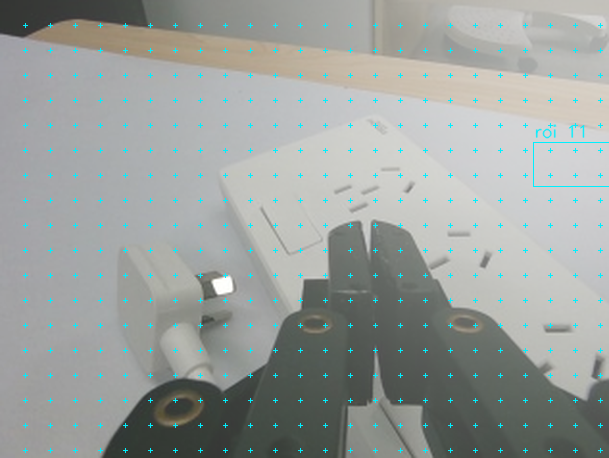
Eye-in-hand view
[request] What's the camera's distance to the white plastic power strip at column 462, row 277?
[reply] Close to 0.132 metres.
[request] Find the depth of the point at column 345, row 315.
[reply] Close to 0.076 metres.
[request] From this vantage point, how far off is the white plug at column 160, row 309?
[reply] I'd estimate 0.127 metres.
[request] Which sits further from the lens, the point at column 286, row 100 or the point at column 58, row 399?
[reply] The point at column 286, row 100 is farther.
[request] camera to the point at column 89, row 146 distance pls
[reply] Somewhere near 0.261 metres.
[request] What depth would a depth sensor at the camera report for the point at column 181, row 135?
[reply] Maybe 0.259 metres.
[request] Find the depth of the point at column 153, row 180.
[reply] The depth is 0.231 metres.
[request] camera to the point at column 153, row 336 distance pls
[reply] The camera is 0.131 metres from the point at column 153, row 336.
